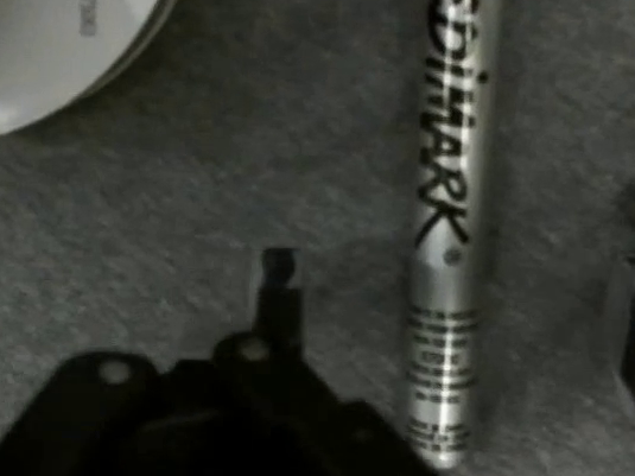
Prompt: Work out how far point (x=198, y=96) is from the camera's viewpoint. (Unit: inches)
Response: Depth: 6.9 inches.

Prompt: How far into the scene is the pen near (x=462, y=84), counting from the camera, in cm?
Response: Around 16.1 centimeters.

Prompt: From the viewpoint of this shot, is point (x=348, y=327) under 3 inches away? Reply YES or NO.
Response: NO.

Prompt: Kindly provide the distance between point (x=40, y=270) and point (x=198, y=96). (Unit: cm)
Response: Around 5.1 centimeters, point to point.

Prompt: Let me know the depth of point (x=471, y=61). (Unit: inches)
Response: Approximately 6.3 inches.

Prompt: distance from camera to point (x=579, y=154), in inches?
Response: 7.0 inches or so.

